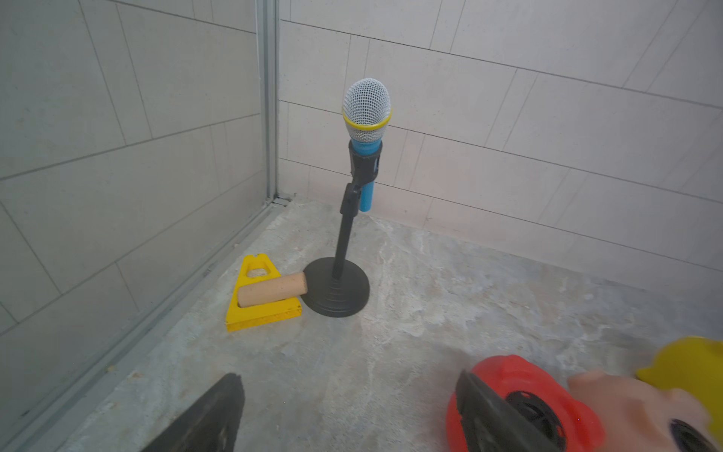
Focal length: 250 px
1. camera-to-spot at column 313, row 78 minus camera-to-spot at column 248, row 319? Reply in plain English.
The spot at column 313, row 78 sits deeper in the scene than the spot at column 248, row 319, by 20.9 centimetres.
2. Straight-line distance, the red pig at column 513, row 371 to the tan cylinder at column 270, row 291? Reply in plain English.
In the real scene, the red pig at column 513, row 371 and the tan cylinder at column 270, row 291 are separated by 27.3 centimetres, point to point.
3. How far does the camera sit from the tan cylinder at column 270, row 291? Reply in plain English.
The tan cylinder at column 270, row 291 is at a depth of 32.8 centimetres.
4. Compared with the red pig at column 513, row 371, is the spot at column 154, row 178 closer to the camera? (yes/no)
No.
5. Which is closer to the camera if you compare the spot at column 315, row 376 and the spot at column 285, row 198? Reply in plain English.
Of the spot at column 285, row 198 and the spot at column 315, row 376, the one nearer the lens is the spot at column 315, row 376.
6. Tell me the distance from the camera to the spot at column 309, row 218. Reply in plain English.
The distance between the lens and the spot at column 309, row 218 is 54.0 centimetres.
